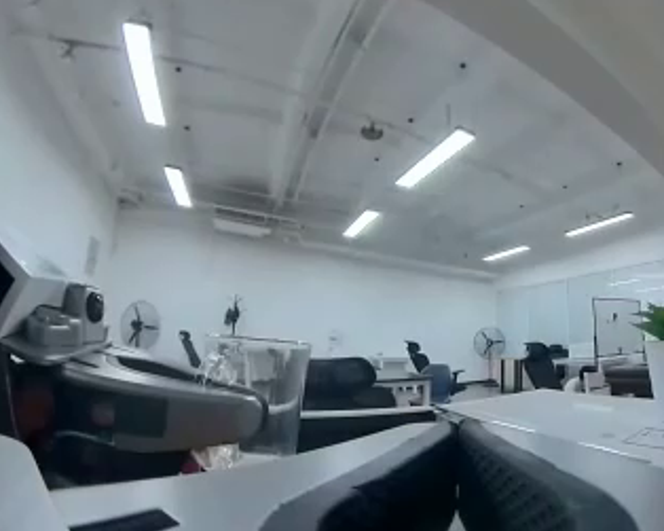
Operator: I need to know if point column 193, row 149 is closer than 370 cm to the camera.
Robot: No
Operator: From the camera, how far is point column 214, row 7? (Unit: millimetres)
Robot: Somewhere near 2498 mm.
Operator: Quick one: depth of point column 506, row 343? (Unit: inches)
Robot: 236.0 in.
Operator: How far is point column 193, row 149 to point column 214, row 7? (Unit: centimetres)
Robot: 250.9 cm
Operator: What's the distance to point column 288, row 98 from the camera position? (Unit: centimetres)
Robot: 359.3 cm, roughly.
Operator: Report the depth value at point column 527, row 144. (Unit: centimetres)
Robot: I'd estimate 367.7 cm.
